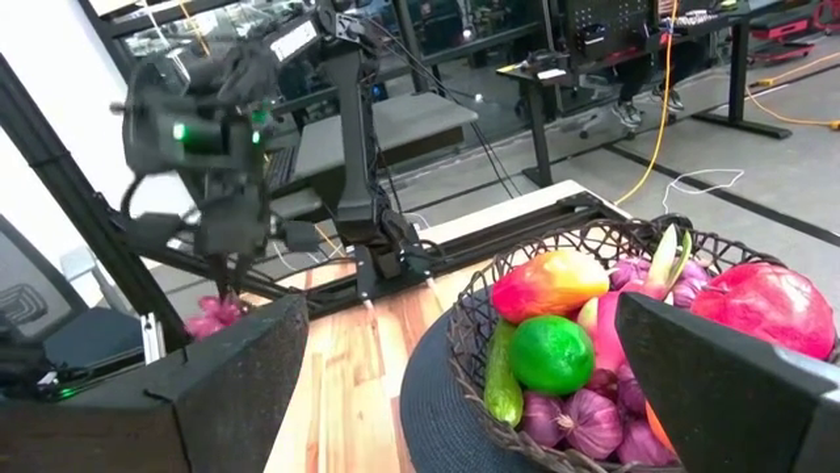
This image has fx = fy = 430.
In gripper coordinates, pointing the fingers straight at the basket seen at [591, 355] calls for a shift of 12.1 centimetres right and 15.6 centimetres down.
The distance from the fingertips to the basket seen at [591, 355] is 27.6 centimetres.
